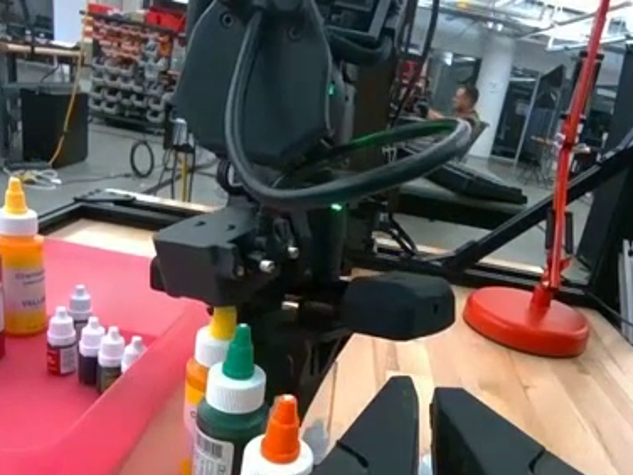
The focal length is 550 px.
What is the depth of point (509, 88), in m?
3.843
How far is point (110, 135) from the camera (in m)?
4.299
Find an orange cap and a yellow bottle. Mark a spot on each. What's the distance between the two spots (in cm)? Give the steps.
Orange cap: pixel (280, 448), depth: about 21.1 cm
Yellow bottle: pixel (17, 241), depth: about 40.8 cm
Difference in the image plane: about 25.7 cm
Depth difference = 40.8 - 21.1 = 19.7 cm
Distance = sqrt(difference in the image plane^2 + depth difference^2) = sqrt(25.7^2 + 19.7^2) = 32.4 cm
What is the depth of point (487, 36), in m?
3.806
